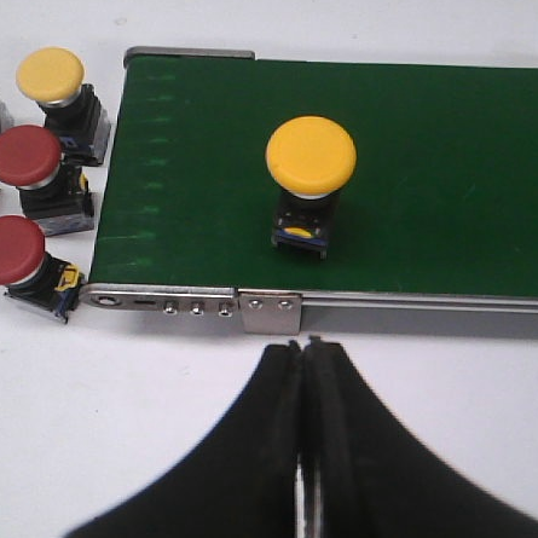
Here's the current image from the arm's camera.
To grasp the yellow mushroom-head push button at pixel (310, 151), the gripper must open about 32 millimeters.
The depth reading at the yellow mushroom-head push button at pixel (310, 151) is 266 millimeters.
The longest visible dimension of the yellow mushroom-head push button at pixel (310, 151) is 64 millimeters.
